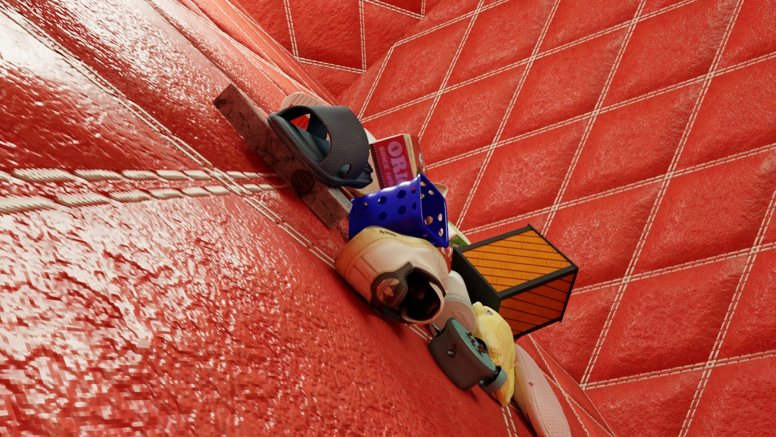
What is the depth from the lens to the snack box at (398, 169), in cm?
87.7
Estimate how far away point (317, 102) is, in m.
1.00
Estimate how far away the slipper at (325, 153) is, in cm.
74.4
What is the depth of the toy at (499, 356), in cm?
85.6
